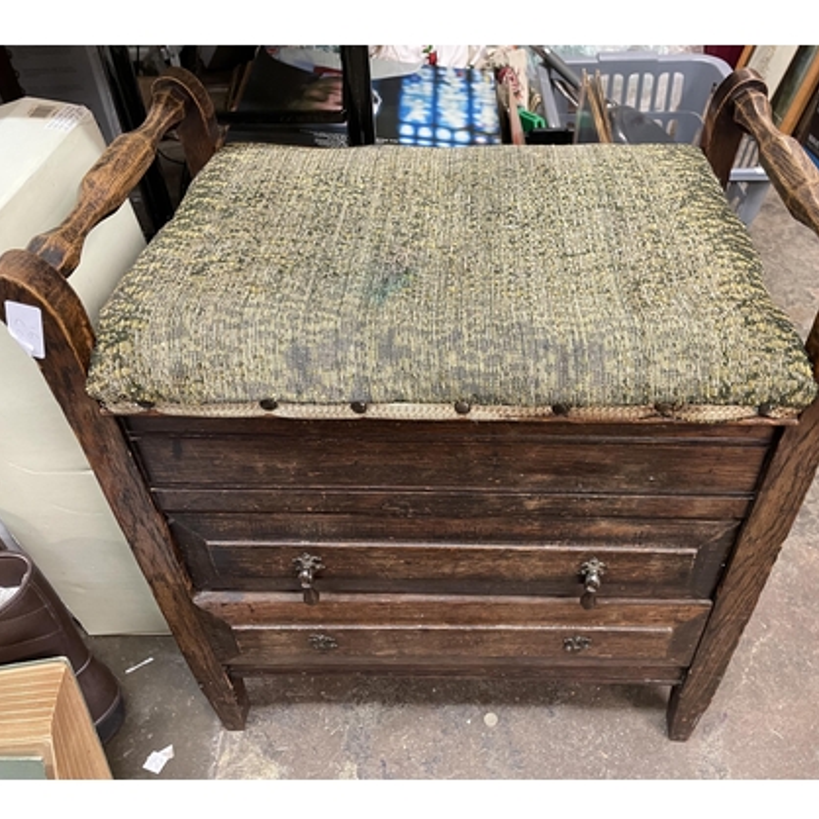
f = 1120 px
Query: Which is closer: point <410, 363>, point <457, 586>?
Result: Point <410, 363>
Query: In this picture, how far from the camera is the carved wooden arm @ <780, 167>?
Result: 981 mm
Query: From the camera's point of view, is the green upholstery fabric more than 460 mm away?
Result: Yep
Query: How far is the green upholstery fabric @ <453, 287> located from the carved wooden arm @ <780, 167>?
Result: 316 mm
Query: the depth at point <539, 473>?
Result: 937 mm
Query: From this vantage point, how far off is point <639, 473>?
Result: 932 mm
